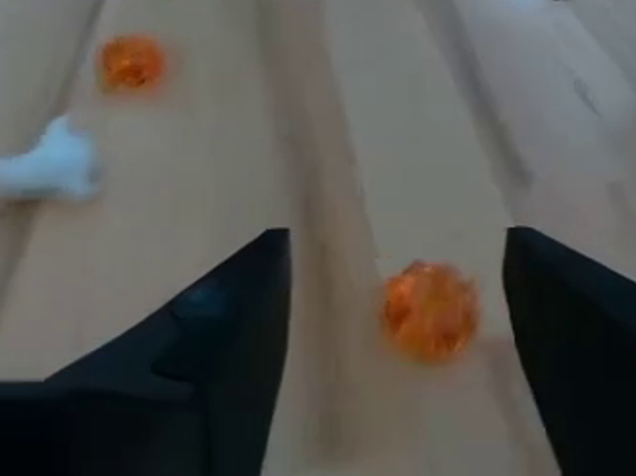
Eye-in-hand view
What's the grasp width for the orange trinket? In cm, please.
2.4

